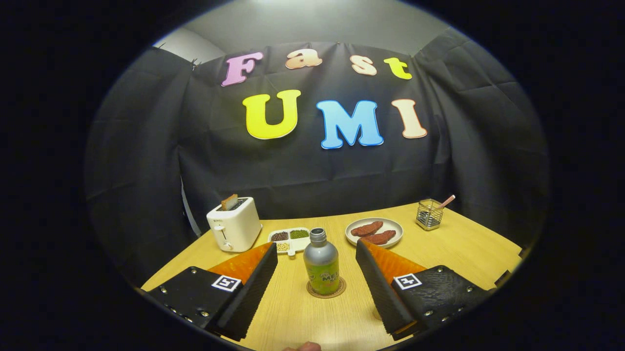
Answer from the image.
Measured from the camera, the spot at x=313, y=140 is 0.762 meters away.
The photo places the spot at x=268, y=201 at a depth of 0.773 meters.
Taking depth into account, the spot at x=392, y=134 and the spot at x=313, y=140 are 0.439 meters apart.
